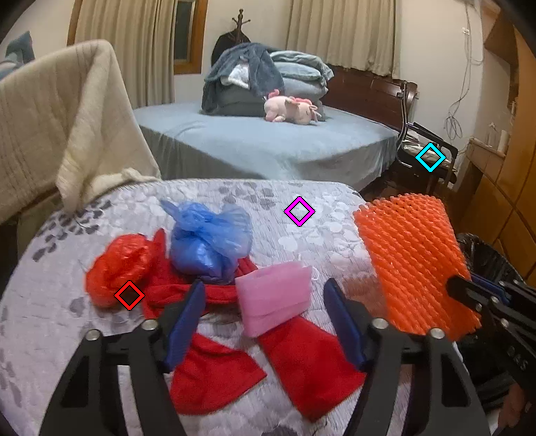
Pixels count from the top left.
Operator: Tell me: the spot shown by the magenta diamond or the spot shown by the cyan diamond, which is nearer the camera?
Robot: the spot shown by the magenta diamond
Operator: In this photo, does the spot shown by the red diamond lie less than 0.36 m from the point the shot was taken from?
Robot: yes
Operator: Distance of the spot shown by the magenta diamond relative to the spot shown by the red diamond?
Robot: 0.241 m
